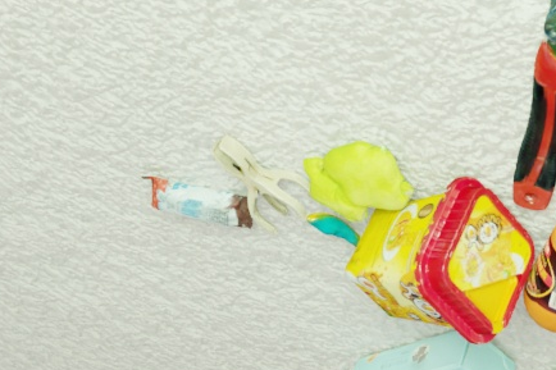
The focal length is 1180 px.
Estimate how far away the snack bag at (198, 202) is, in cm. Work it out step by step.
Edges: (151, 192), (250, 213)
True size: about 9.3 cm
Size in pixels = sqrt((250 - 151)^2 + (213 - 192)^2) = 101 px
Depth = focal length * true size / size in pixels = 1180 * 9.3 / 101 = 108.7 cm
